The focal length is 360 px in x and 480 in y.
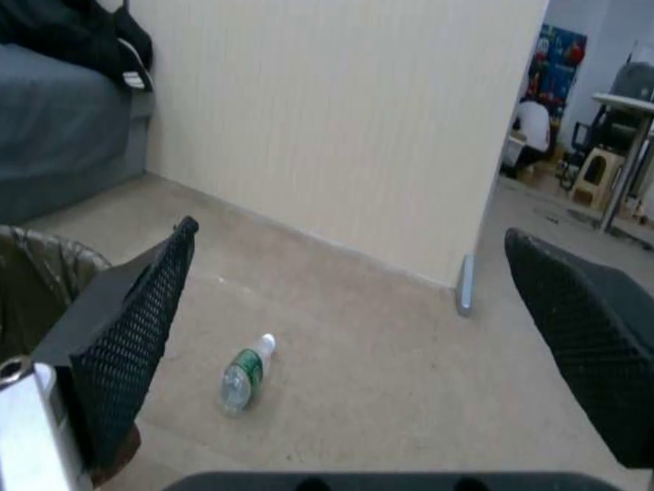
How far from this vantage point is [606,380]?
0.084m

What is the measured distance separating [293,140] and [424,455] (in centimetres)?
84.9

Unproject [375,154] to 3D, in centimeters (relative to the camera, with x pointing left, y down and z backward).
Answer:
(-15.8, -22.5, -118.4)

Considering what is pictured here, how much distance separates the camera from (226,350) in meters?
0.734

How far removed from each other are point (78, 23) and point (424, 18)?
1017 millimetres

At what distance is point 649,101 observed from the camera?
2.410m

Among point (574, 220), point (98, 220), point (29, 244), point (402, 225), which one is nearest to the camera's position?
point (29, 244)

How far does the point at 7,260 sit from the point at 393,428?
2.011 feet

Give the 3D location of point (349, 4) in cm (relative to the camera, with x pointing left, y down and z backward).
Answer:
(-6.8, -55.2, -109.1)

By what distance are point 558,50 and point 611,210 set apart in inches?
128.86

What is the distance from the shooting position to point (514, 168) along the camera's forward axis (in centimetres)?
389.7

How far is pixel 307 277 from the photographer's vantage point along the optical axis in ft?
3.447

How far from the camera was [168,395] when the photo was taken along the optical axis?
1.999ft

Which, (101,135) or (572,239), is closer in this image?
(101,135)

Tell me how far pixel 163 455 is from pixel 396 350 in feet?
1.801

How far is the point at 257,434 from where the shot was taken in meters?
0.594

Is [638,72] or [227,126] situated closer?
[227,126]

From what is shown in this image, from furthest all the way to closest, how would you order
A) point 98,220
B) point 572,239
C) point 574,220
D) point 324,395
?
1. point 574,220
2. point 572,239
3. point 98,220
4. point 324,395

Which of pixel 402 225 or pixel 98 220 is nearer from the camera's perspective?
pixel 98 220

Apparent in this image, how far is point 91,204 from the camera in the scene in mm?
1070

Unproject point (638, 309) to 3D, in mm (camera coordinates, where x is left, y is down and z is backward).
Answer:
(-72, 11, -83)

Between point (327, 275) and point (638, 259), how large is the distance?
2402mm

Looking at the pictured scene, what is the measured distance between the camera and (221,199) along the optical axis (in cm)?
132.2
